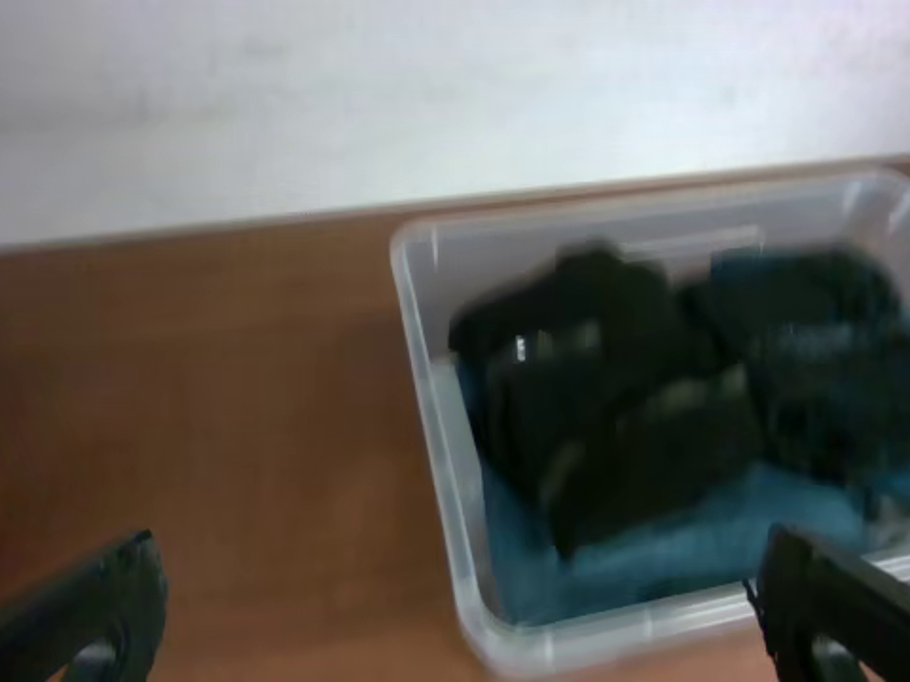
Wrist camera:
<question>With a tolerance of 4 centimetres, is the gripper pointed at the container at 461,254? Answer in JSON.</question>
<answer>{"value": false}</answer>
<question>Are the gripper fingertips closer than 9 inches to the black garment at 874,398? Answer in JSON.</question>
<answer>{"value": false}</answer>
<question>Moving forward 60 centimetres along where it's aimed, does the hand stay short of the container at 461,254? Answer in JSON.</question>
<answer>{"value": false}</answer>
